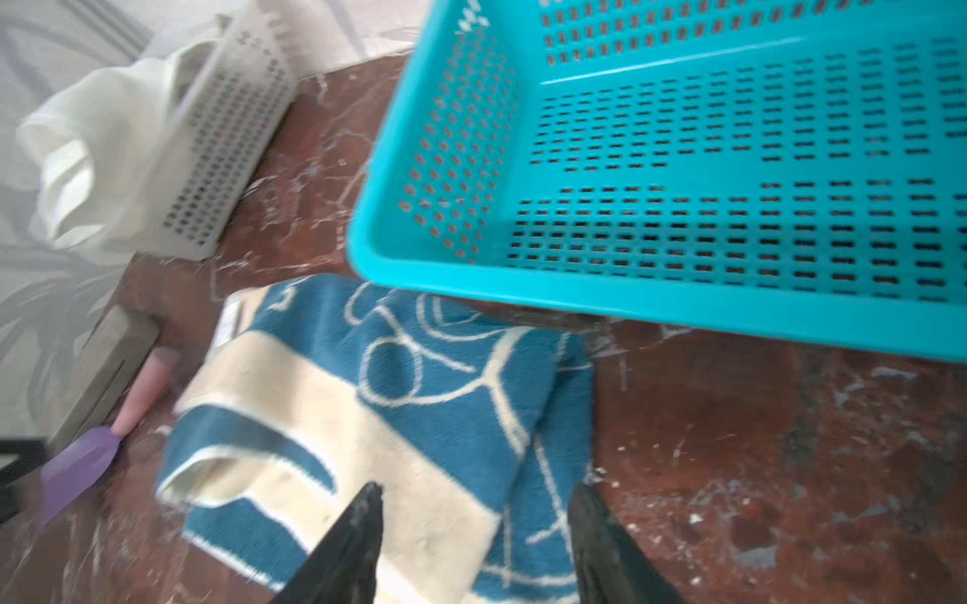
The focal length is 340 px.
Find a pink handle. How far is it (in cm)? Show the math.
Position in the image: (152, 378)
Edges: (119, 437), (170, 348)
Span in the image = √((170 − 119)² + (437 − 348)²) = 103 px
True span ≈ 10.9 cm
Depth = focal length × true span ÷ span in the image = 340 × 10.9 ÷ 103 = 36.0 cm
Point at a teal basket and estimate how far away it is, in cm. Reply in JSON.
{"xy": [703, 162], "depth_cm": 22.3}
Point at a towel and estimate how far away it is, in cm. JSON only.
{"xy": [364, 382], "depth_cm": 22.1}
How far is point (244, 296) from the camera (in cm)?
31.5
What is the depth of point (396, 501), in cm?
18.5
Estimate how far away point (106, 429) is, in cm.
38.0
